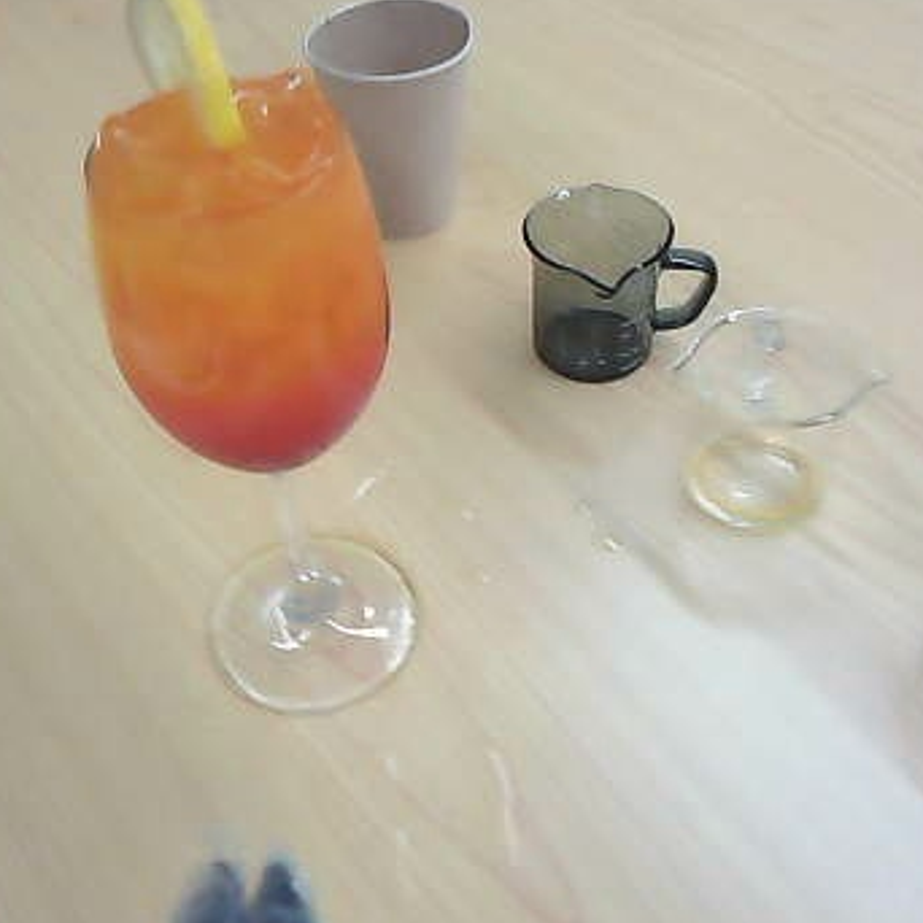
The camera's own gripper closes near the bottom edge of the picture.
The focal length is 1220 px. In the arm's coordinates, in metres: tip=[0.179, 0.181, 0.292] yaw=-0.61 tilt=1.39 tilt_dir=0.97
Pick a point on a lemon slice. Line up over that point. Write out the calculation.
Lemon slice: at (184, 52)
Going straight down, the gripper lands: below the image
Error right in the image ≈ -0.042 m
Error up in the image ≈ 0.232 m
Image right, in the arm's axes = (cos(yaw), sin(yaw)) = (cos(-0.61), sin(-0.61)) = (0.820, -0.573)
Image up, in the arm's axes = (-sin(yaw), cos(yaw)) = (0.573, 0.820)
Move = error right × image right + error up × image up = -0.042 × (0.820, -0.573) + 0.232 × (0.573, 0.820) = (0.098, 0.214) m
Target = tip + move = (0.179, 0.181) + (0.098, 0.214) = (0.277, 0.395) m
Distance to move = √(0.098² + 0.214²) = 0.235 m
Already lined up (within 0.02 m)? 0.235 ≥ 0.02, so no
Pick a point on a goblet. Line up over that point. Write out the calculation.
Goblet: at (244, 276)
Going straight down, the gripper lands: below the image
Error right in the image ≈ -0.028 m
Error up in the image ≈ 0.188 m
Image right, in the arm's axes = (cos(yaw), sin(yaw)) = (cos(-0.61), sin(-0.61)) = (0.820, -0.573)
Image up, in the arm's axes = (-sin(yaw), cos(yaw)) = (0.573, 0.820)
Move = error right × image right + error up × image up = -0.028 × (0.820, -0.573) + 0.188 × (0.573, 0.820) = (0.085, 0.170) m
Target = tip + move = (0.179, 0.181) + (0.085, 0.170) = (0.264, 0.351) m
Distance to move = √(0.085² + 0.170²) = 0.190 m
Already lined up (within 0.02 m)? 0.190 ≥ 0.02, so no
